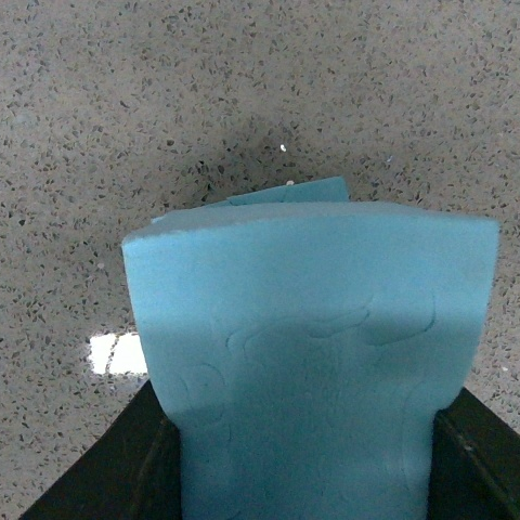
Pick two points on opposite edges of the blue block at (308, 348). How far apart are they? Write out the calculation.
Physical size ≈ 5.4 cm
Edges: (143, 348), (475, 348)
Apparent size = 475 - 143 = 332 px
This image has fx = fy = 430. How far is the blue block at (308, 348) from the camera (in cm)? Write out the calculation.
Distance = focal length × physical size / apparent size = 430 × 5.4 / 332 = 7.0 cm
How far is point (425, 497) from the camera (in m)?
0.08
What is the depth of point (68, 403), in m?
0.19
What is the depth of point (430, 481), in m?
0.07
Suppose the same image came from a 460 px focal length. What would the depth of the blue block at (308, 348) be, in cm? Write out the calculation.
Distance = focal length × physical size / apparent size = 460 × 5.4 / 332 = 7.5 cm
